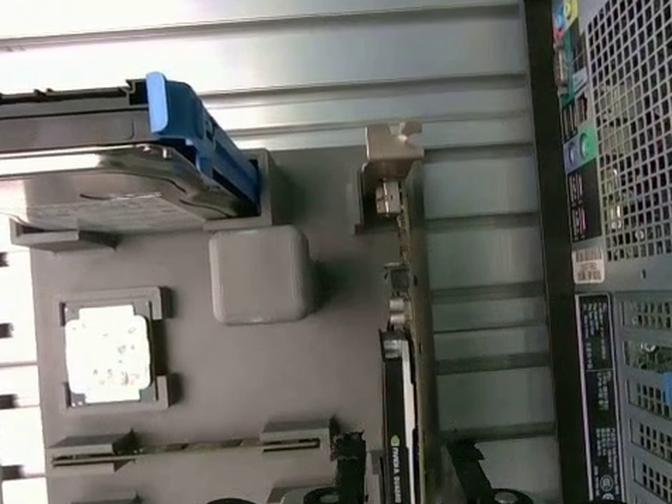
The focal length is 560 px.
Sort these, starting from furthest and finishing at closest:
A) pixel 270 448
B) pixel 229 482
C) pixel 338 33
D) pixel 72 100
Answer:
pixel 338 33 > pixel 229 482 > pixel 270 448 > pixel 72 100

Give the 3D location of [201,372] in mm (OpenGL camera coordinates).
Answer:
(-73, -66, -306)

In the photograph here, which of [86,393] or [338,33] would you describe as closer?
[86,393]

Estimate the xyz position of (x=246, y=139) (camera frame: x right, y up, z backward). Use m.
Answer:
(-0.050, 0.063, -0.323)

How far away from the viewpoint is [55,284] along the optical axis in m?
0.314

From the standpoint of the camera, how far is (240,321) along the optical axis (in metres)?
0.168

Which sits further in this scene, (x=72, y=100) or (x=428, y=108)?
(x=428, y=108)

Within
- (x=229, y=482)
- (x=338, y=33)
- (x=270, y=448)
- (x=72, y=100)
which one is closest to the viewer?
(x=72, y=100)

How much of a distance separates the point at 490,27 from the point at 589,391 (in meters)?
0.209

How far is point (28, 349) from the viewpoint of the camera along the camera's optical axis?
31.9cm

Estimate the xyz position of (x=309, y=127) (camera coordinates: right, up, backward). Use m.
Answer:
(-0.014, 0.070, -0.321)

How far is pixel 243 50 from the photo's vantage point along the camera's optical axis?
32.6 cm

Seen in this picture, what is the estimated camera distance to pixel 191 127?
16.4 centimetres

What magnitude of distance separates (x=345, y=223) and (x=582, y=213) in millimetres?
124

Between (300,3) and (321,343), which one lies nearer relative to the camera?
(321,343)

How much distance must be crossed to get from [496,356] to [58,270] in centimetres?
24.7

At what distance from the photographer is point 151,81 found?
6.06 inches

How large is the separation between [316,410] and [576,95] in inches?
8.33

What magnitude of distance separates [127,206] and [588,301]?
0.229 meters

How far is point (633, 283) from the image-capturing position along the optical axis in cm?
22.4

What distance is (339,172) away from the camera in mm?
312

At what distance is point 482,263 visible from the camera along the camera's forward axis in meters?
0.308

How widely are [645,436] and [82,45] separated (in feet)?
1.211
